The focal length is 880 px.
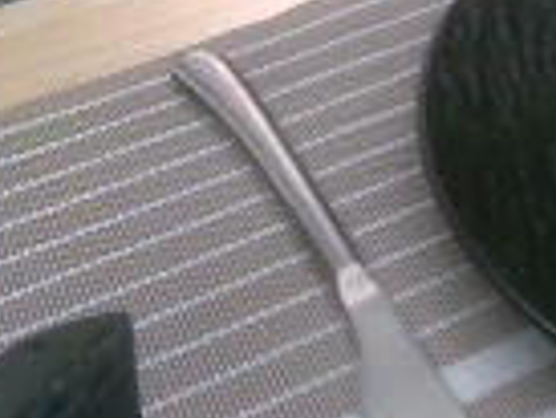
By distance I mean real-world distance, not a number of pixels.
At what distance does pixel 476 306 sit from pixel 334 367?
0.133 feet

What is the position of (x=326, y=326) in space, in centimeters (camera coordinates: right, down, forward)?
(1.3, 3.0, 22.7)

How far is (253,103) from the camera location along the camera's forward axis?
0.279 m

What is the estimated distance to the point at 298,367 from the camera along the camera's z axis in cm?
22.0

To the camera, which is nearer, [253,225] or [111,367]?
[111,367]

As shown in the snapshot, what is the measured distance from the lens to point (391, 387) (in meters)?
0.211

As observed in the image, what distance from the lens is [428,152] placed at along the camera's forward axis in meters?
0.229

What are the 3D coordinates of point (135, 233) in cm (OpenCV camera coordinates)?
(-3.9, 0.7, 25.6)

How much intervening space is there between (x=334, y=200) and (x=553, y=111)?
0.068m

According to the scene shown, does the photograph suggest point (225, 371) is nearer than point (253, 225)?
Yes

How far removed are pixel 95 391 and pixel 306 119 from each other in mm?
197

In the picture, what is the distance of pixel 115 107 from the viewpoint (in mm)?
291

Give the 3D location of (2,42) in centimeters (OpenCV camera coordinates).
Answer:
(-10.0, -6.1, 35.4)

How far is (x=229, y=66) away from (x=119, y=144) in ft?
0.138

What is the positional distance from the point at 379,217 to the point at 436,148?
0.029 m

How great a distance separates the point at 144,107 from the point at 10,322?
8.3 centimetres

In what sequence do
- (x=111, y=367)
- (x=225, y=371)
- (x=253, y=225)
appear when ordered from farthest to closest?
(x=253, y=225), (x=225, y=371), (x=111, y=367)

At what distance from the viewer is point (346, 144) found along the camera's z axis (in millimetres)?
269

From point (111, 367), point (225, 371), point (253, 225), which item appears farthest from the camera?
point (253, 225)

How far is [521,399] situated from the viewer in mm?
205

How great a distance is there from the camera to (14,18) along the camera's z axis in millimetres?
363

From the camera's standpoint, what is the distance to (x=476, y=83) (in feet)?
0.821
